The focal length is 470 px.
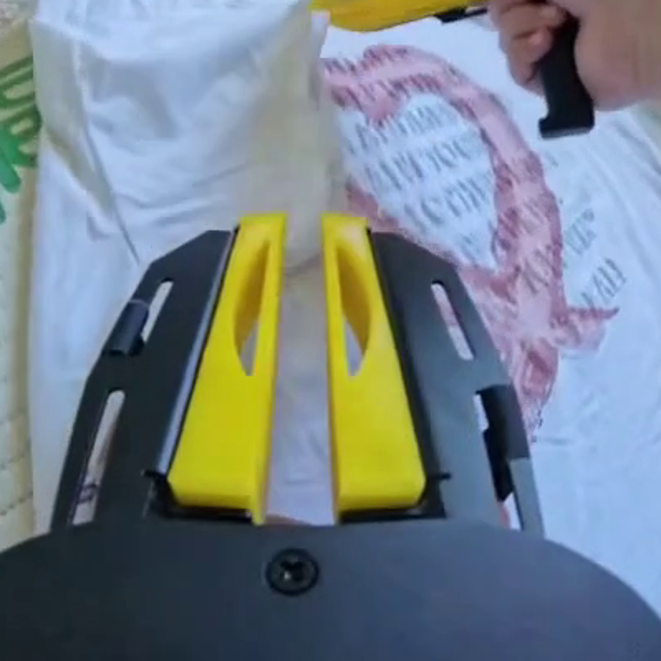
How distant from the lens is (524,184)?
0.300 metres

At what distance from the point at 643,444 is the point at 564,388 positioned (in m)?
0.069

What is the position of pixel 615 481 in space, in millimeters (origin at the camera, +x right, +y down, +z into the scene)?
(149, 88, 222)

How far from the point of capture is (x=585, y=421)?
23.1 cm

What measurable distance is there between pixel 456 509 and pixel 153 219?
17.8 centimetres

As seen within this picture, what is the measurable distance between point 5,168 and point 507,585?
0.238 m

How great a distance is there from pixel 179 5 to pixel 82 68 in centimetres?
10.5

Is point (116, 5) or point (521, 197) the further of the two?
point (521, 197)

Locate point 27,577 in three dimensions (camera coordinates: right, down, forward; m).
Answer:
(-0.037, 0.034, 0.049)

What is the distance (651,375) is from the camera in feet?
0.867

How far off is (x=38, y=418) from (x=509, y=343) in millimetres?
216

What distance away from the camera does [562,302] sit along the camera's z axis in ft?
0.857

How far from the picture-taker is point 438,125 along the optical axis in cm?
29.4

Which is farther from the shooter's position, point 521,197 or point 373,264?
point 521,197

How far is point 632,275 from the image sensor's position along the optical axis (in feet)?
0.985

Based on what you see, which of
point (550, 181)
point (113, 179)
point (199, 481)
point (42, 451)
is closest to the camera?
point (199, 481)

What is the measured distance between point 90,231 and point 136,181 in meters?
0.034

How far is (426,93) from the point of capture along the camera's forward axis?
12.08 inches

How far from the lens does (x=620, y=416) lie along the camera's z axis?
0.792 ft

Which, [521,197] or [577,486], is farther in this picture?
[521,197]

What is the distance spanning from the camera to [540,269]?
0.267 metres

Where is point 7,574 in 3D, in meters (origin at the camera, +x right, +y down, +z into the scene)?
(-0.040, 0.035, 0.049)

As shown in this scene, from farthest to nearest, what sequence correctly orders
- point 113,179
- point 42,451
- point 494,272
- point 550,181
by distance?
point 550,181
point 494,272
point 113,179
point 42,451
